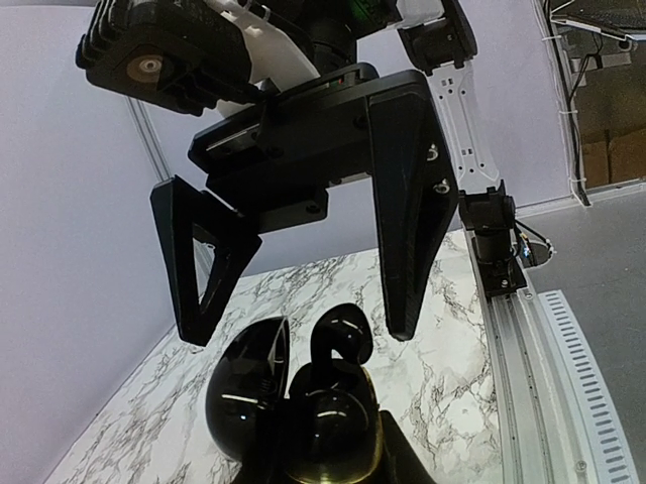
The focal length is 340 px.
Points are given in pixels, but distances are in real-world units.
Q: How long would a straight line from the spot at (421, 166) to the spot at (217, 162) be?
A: 10.9 cm
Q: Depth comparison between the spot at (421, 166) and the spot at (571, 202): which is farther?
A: The spot at (571, 202)
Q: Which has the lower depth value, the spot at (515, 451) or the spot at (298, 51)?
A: The spot at (298, 51)
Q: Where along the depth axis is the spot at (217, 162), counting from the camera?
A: 16.6 cm
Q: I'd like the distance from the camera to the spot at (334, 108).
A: 11.7 cm
